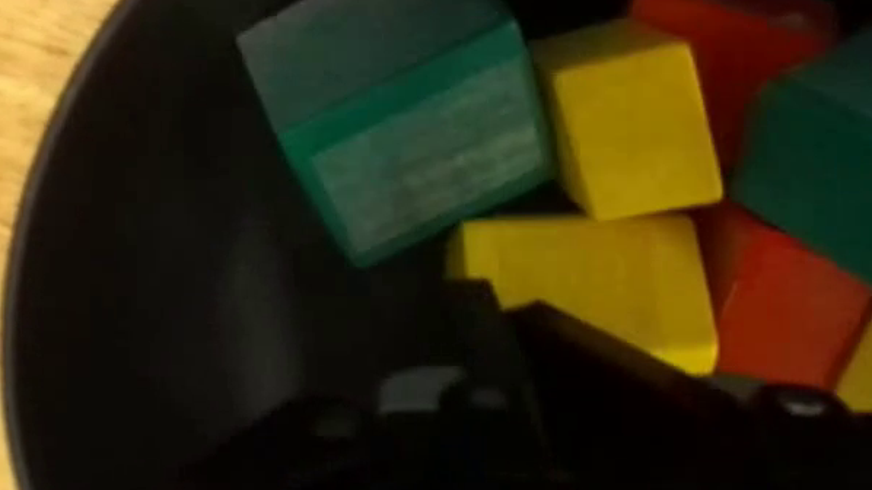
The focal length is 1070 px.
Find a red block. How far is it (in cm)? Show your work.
Location: (793, 306)
Opposite edges: (707, 278), (852, 350)
Apparent span = √((852 - 707)² + (350 - 278)²) = 162 px
Physical span ≈ 2.7 cm
Depth = focal length · physical span / apparent span = 1070 · 2.7 / 162 = 17.8 cm
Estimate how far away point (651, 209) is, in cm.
16.8
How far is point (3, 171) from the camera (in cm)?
20.8
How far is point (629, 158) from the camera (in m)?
0.165
